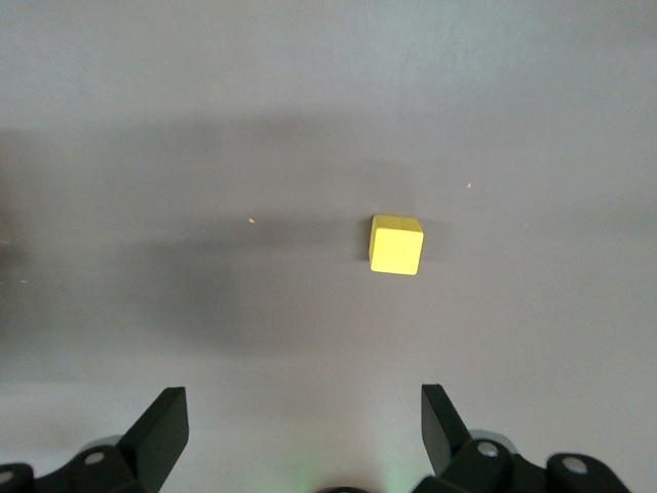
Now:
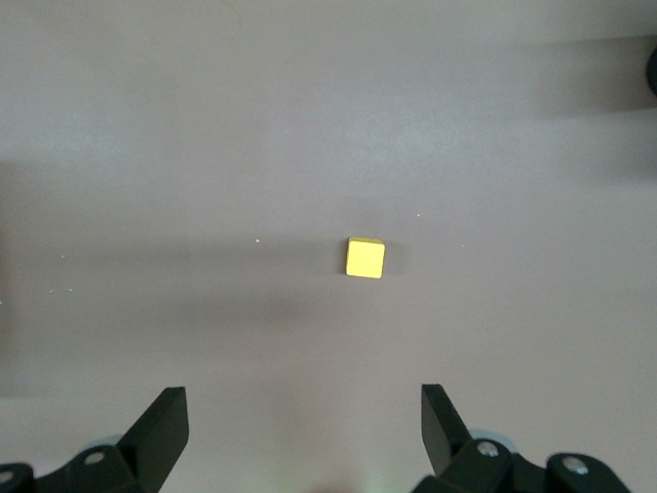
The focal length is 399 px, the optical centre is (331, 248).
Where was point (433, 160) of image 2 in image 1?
[495, 107]
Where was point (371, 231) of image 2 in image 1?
[403, 206]
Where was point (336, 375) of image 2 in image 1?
[356, 372]
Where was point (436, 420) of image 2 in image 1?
on the gripper
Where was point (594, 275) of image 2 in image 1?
out of view
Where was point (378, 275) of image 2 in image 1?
[413, 272]
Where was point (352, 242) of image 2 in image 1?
[378, 229]
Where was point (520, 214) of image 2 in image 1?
[611, 180]
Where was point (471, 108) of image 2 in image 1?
[561, 23]
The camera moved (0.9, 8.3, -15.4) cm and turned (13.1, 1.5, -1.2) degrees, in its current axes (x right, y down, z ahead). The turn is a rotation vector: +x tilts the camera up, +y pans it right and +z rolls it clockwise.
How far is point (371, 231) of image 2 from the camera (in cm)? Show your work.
In image 1: (403, 206)
Lens distortion: small
With the camera's turn undone = (403, 206) rotated by (-13.1, -1.5, 1.2) degrees = (392, 299)
Parallax in y = 299 - 231 = 68 px
Pixels from centre = 299 - 248 = 51 px
Depth = (focal length * move down - pixels from centre * move ahead) / parallax = (399 * 8.3 - 51 * (-15.4)) / 68 = (3311.7 - (-785.4)) / 68 = 4097.1 / 68 = 60.3 cm
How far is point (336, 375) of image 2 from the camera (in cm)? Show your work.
In image 1: (356, 372)
Lens distortion: small
With the camera's turn undone = (356, 372) rotated by (-13.1, -1.5, 1.2) degrees = (344, 482)
Parallax in y = 482 - 375 = 107 px
Pixels from centre = 482 - 248 = 234 px
Depth = (focal length * move down - pixels from centre * move ahead) / parallax = (399 * 8.3 - 234 * (-15.4)) / 107 = (3311.7 - (-3603.6)) / 107 = 6915.3 / 107 = 64.6 cm
